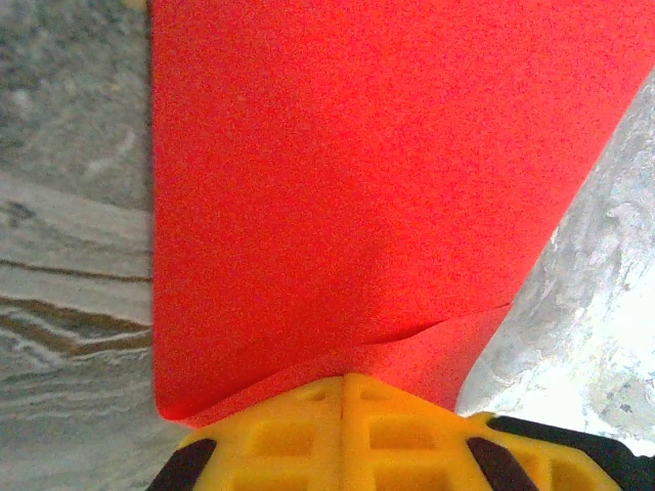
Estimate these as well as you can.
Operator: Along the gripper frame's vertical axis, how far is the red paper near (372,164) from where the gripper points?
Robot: up by 5.6cm
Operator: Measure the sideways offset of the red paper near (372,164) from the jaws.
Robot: right by 0.5cm
